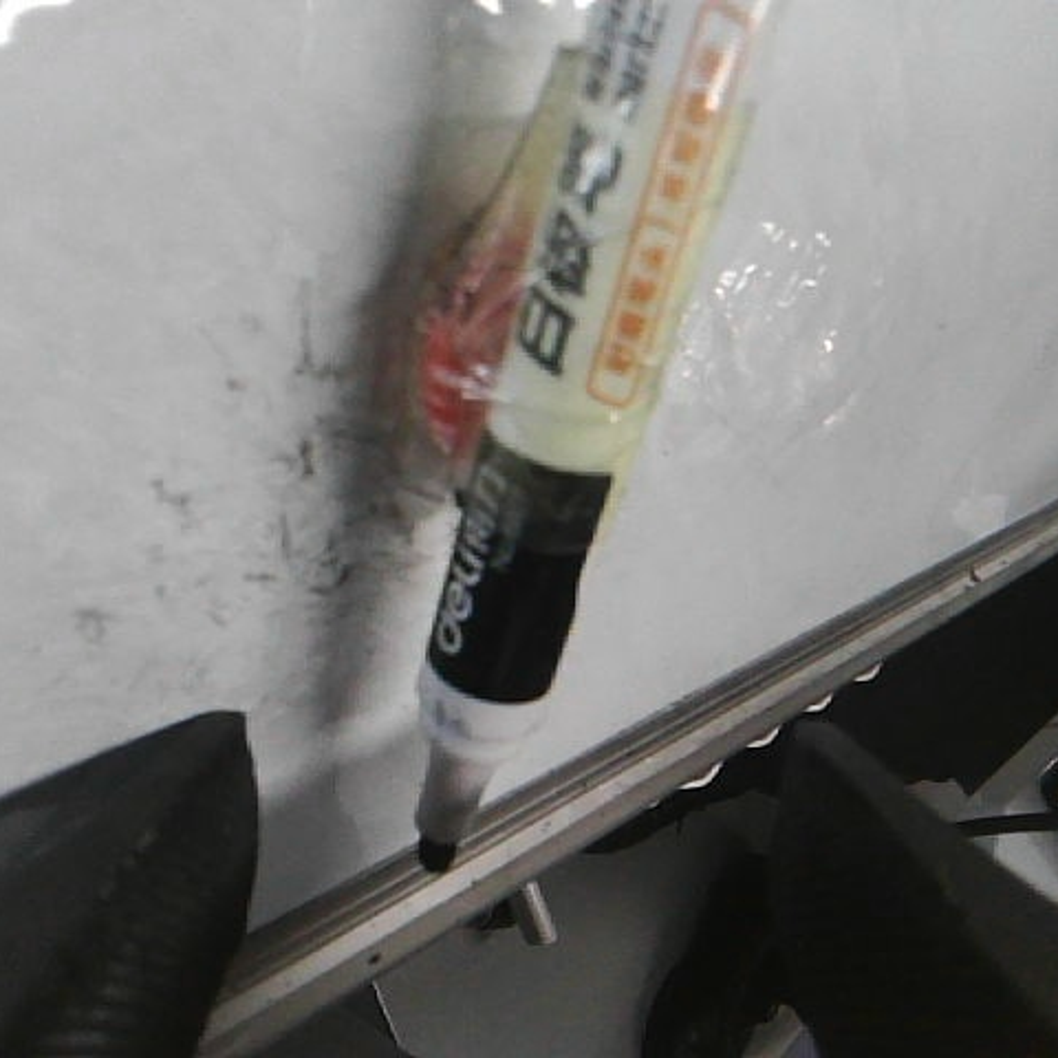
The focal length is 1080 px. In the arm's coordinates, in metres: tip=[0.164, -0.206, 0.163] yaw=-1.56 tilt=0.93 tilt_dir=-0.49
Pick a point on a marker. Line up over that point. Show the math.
Marker: at (660, 111)
Spot straight below the gripper: (449, 805)
Error right in the image ≈ -0.018 m, after correcting for the viewing angle (in raw pixels, the point is right of the landing spot)
Error up in the image ≈ 0.049 m
Image right, in the arm's axes = (cos(yaw), sin(yaw)) = (cos(-1.56), sin(-1.56)) = (0.011, -1.000)
Image up, in the arm's axes = (-sin(yaw), cos(yaw)) = (1.000, 0.011)
Move = error right × image right + error up × image up = -0.018 × (0.011, -1.000) + 0.049 × (1.000, 0.011) = (0.049, 0.019) m
Target = tip + move = (0.164, -0.206) + (0.049, 0.019) = (0.213, -0.187) m
Distance to move = √(0.049² + 0.019²) = 0.053 m
Lined up before the move (within 0.02 m)? 0.053 ≥ 0.02, so no
